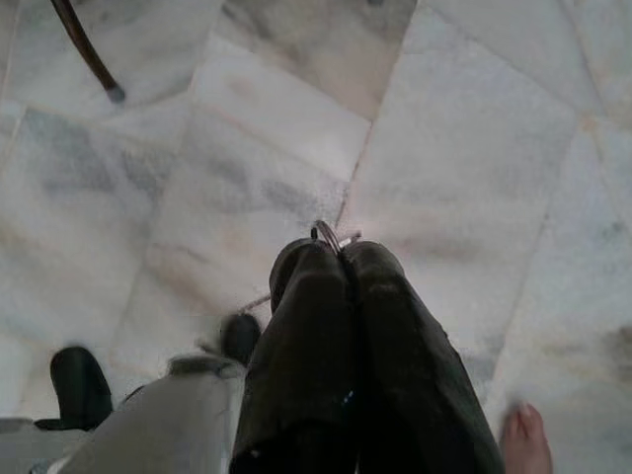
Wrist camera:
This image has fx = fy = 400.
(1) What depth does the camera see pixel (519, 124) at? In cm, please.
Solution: 68.6 cm, roughly.
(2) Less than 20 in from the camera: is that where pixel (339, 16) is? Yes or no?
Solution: No
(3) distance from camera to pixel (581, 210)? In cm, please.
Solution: 68.2 cm or so.
